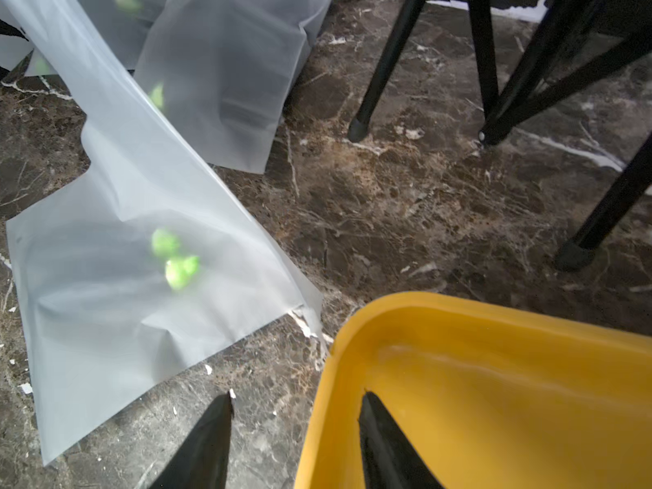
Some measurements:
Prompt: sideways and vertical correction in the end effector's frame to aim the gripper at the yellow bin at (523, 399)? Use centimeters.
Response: You'd move 15 centimeters to the right and 7 centimeters down.

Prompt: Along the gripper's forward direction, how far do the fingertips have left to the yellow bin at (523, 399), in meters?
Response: Estimated 0.06 meters.

